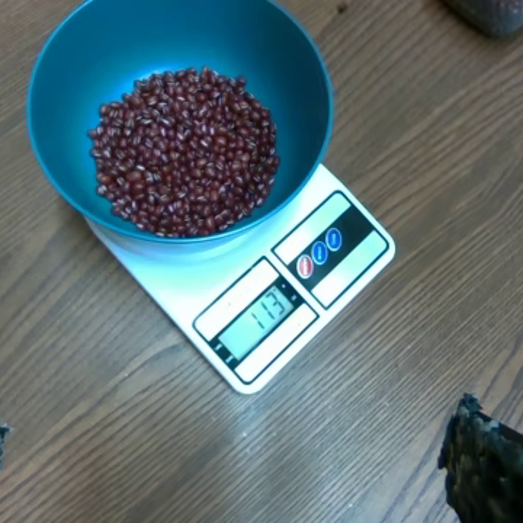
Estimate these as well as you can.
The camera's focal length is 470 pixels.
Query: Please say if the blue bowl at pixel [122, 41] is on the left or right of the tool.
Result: left
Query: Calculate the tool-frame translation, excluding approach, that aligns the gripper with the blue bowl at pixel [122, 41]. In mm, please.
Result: left 66, up 67
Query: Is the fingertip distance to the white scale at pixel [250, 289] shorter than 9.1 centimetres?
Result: no
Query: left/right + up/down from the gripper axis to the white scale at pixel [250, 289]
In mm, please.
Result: right 16, down 81
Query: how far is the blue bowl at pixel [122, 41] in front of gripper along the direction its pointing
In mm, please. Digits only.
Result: 261
